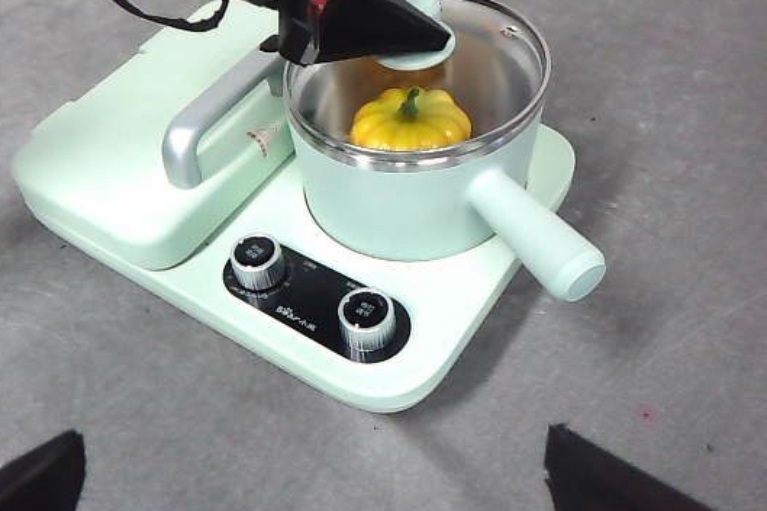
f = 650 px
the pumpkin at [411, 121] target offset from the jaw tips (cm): right 6.2, then up 2.3, then forward 32.9
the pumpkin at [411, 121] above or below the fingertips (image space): above
